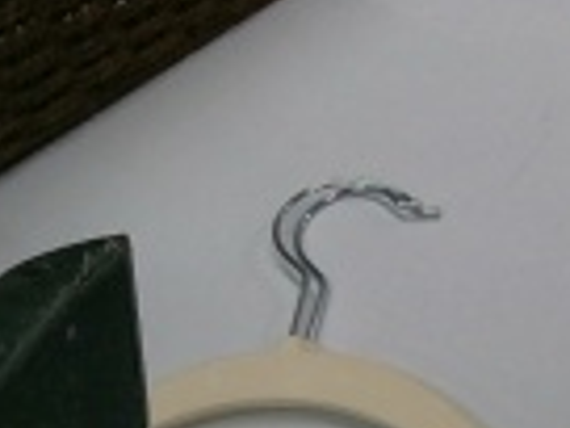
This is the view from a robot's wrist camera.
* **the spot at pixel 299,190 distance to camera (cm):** 35.4
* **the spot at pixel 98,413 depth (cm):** 8.9
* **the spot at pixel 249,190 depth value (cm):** 36.1
